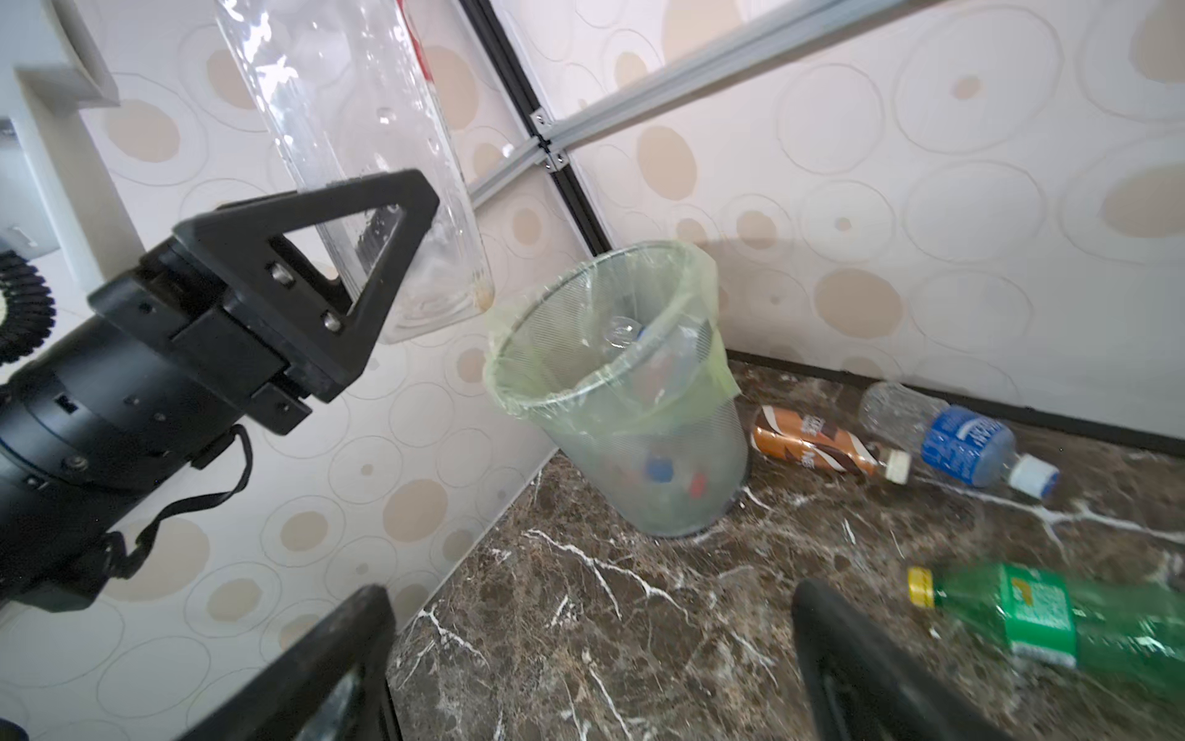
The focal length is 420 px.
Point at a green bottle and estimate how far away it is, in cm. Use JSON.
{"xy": [1057, 615], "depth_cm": 29.4}
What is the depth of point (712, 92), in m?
0.485
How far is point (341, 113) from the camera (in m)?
0.152
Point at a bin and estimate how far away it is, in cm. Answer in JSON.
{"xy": [641, 463], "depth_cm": 45.1}
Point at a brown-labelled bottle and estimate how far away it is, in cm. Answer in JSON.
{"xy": [814, 441], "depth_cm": 48.6}
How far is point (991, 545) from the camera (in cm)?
38.5
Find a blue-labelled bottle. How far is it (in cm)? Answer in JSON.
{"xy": [962, 441], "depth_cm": 40.0}
